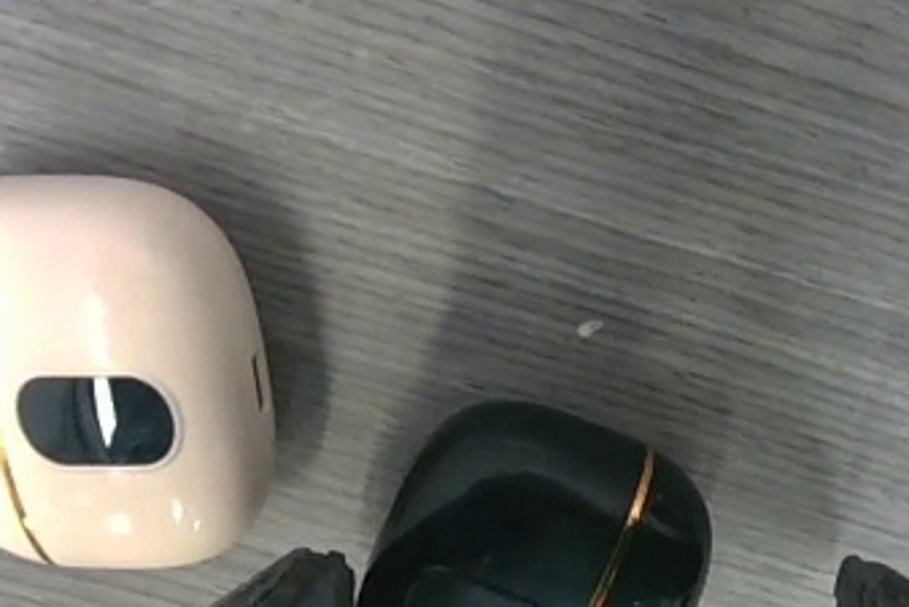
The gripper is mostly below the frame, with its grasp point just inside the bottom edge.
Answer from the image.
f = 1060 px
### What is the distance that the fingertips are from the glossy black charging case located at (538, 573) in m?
0.016

